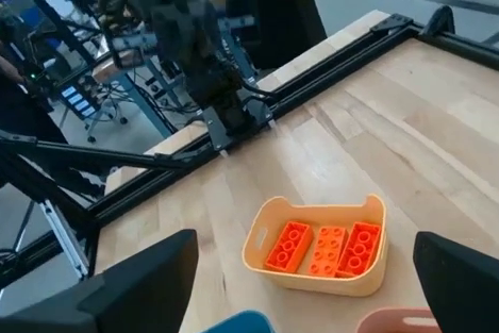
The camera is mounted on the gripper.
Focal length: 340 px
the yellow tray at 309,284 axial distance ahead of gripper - 8 in
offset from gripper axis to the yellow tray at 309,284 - right by 1 in, down by 6 in
